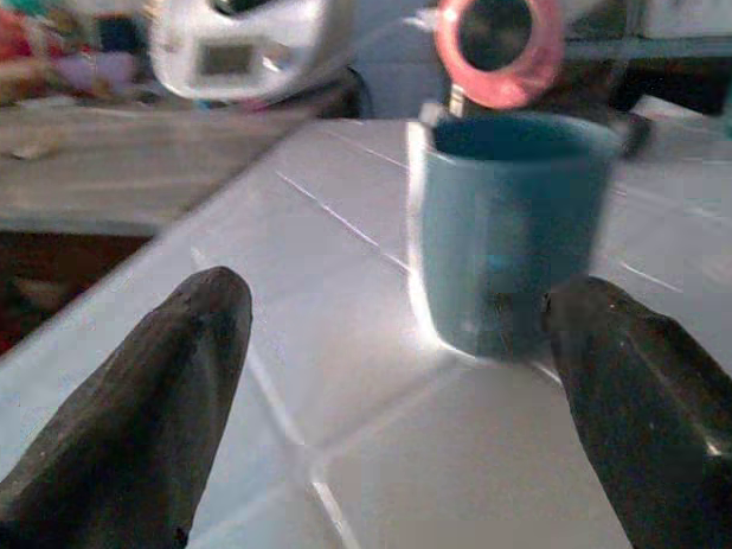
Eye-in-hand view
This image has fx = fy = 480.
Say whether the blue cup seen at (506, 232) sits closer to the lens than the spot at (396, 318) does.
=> yes
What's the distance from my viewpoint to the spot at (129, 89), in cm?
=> about 86.1 centimetres
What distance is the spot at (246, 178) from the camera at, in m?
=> about 0.432 metres
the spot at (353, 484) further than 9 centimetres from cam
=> yes
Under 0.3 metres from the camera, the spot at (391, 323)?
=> yes
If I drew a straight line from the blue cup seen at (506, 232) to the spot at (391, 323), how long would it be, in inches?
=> about 3.2 inches
